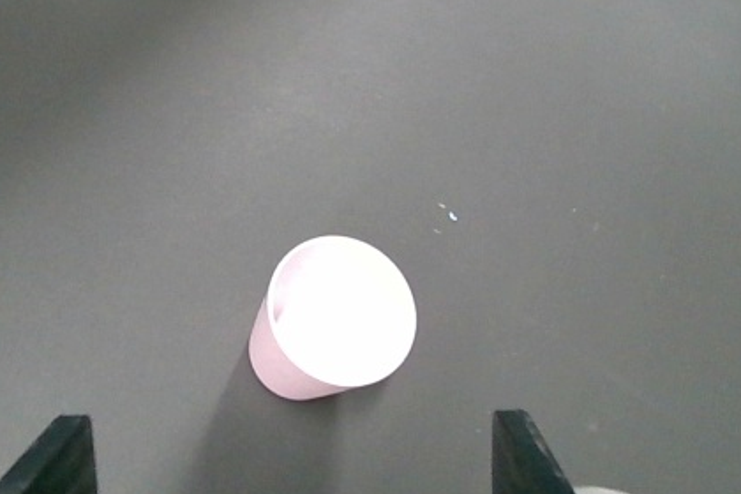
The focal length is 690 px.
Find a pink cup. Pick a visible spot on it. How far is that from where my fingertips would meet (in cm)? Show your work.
Where the fingertips would meet: at (296, 458), depth ≈ 16.4 cm
Pink cup: at (336, 325), depth ≈ 37.0 cm
Forward = object depth - fingertip depth = 37.0 - 16.4 = 20.6 cm
Right of the fingertips ≈ 0.9 cm
Down from the fingertips ≈ 0.5 cm
Total distance = √(forward² + right² + down²) = √(20.6² + 0.9² + 0.5²) = 20.6 cm
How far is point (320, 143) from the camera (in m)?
0.474
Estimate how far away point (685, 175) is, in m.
0.599
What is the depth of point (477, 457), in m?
0.410
